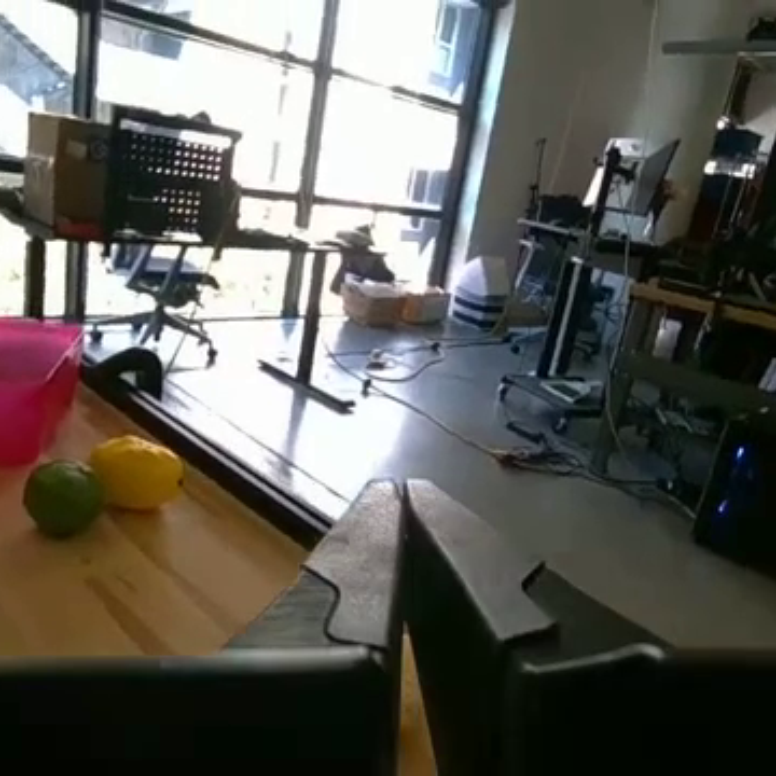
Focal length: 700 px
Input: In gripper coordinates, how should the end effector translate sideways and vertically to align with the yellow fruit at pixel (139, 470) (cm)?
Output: 15.0 cm left / 16.0 cm down
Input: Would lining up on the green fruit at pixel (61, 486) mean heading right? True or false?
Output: false
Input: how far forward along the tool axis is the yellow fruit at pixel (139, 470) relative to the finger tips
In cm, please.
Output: 32.5 cm
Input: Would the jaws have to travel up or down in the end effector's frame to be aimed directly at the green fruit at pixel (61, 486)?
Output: down
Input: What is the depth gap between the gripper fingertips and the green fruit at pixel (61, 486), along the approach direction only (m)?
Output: 0.290 m
